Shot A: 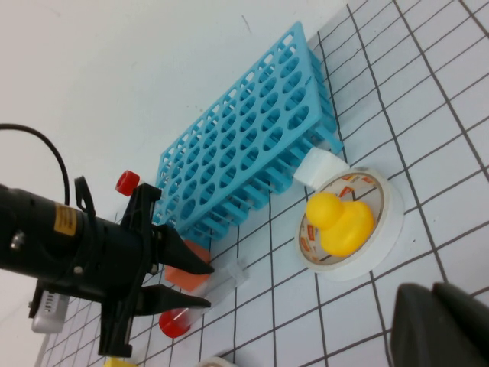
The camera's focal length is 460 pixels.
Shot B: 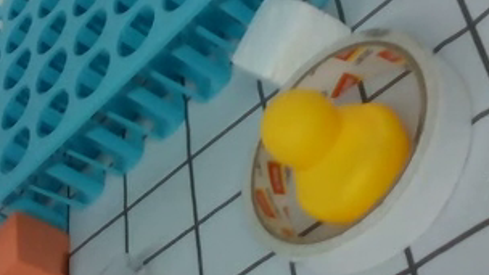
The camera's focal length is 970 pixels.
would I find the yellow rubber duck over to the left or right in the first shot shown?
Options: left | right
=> right
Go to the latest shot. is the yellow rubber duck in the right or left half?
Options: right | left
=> right
